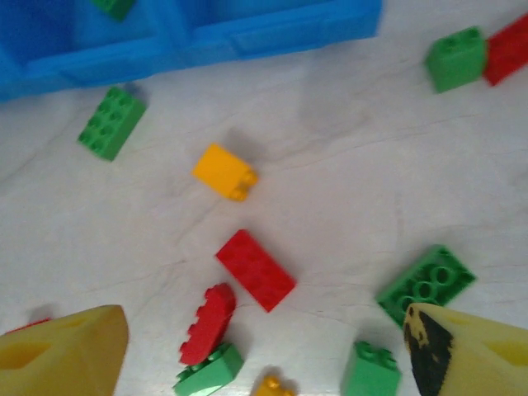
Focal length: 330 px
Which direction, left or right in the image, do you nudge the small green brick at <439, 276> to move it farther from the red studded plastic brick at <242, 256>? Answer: right
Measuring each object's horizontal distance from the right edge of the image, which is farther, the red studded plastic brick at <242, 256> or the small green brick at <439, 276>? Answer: the red studded plastic brick
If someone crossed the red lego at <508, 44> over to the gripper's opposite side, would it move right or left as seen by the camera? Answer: left
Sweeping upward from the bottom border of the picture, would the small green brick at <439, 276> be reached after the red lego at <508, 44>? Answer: no
